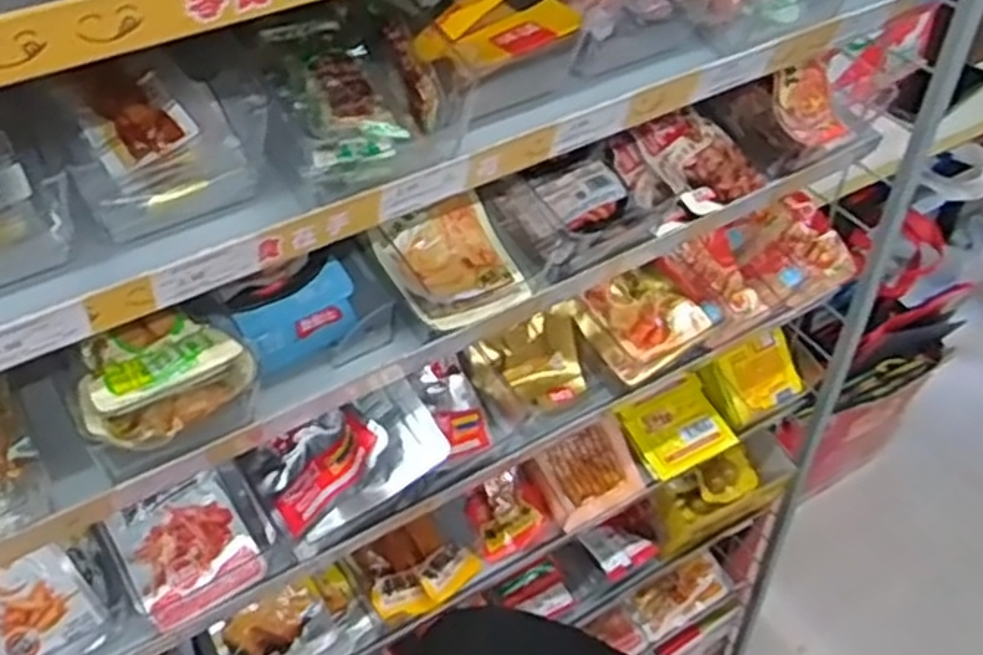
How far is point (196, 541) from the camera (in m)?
0.600
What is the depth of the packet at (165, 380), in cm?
48.1
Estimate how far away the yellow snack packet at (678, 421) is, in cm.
86.7
